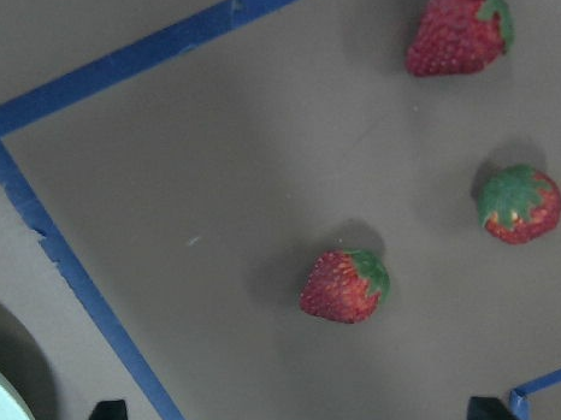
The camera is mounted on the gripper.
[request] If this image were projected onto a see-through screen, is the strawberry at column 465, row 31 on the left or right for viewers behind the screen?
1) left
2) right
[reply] 1
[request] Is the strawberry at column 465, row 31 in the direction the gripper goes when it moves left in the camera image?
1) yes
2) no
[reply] 2
